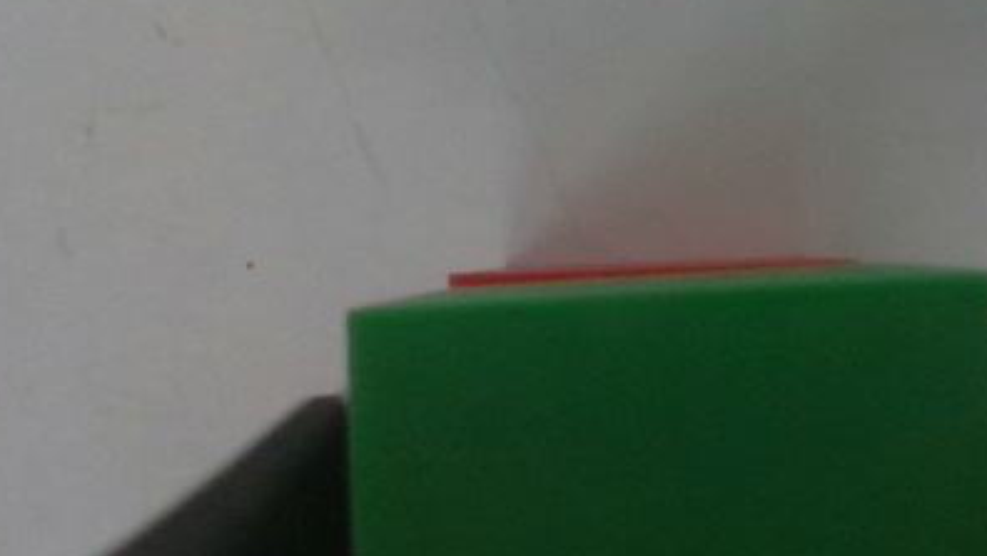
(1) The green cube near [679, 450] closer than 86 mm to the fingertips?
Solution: Yes
